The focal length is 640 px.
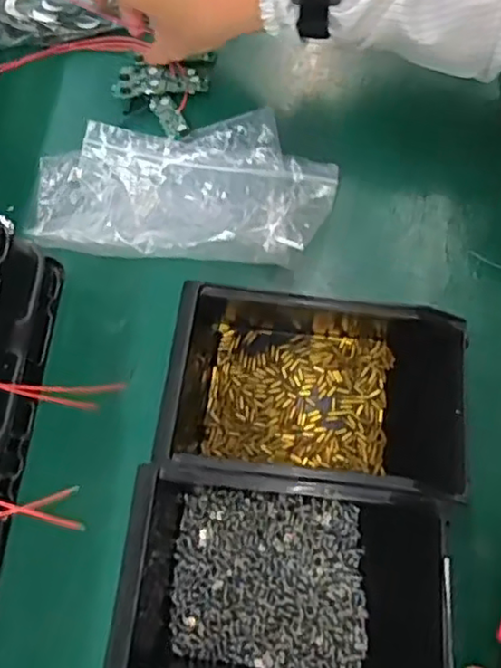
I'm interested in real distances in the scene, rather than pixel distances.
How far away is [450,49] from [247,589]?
14.12 inches

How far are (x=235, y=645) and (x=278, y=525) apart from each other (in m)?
0.067

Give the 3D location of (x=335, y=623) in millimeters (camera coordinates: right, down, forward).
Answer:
(50, 159, 413)

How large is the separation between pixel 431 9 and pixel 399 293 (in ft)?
0.642

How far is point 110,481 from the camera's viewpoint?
47.7cm

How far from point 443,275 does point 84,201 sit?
27.5 centimetres

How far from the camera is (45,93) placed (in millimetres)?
555

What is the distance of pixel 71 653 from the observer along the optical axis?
45.6 centimetres

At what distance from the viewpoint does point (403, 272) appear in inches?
18.35

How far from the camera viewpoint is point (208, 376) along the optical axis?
45.9cm

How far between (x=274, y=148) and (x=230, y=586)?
305mm

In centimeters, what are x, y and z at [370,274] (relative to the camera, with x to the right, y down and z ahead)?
(8.7, -4.6, 46.6)

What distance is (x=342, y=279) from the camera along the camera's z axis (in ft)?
1.530

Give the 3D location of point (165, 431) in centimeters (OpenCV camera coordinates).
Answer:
(-4.7, 5.0, 38.2)

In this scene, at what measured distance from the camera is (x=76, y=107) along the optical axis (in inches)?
21.76

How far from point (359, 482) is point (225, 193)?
0.240 metres

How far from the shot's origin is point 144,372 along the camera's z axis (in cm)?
48.4

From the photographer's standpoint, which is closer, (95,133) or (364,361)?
(364,361)

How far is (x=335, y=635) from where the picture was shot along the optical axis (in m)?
0.411
